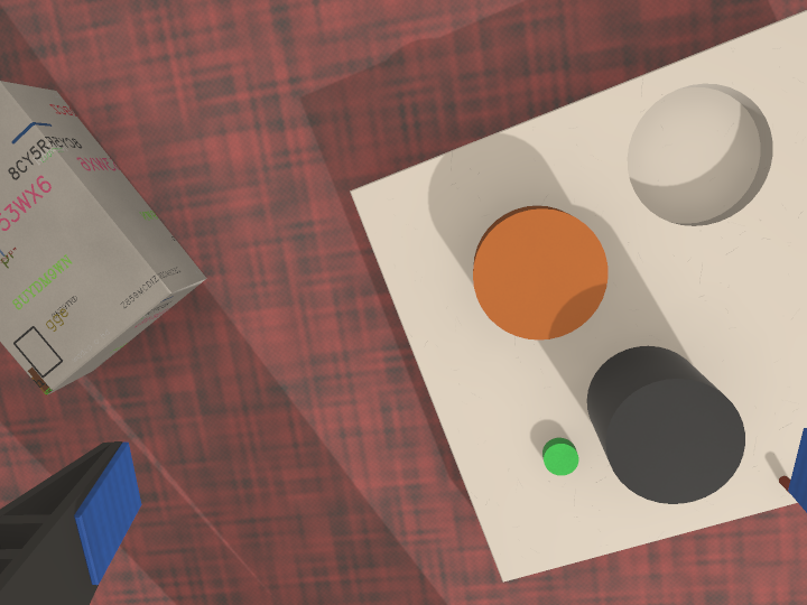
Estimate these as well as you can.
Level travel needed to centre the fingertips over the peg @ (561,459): 0.086 m
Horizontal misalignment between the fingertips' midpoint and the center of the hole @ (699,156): 0.101 m
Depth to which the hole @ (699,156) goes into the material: 0.012 m
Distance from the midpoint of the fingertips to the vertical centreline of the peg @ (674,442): 0.090 m
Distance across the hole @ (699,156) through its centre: 0.055 m
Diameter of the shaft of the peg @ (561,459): 0.015 m
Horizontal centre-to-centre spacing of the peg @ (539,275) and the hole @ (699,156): 0.077 m
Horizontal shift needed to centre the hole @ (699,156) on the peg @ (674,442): 0.103 m
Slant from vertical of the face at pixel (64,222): 90°
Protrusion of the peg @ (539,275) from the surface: 0.021 m
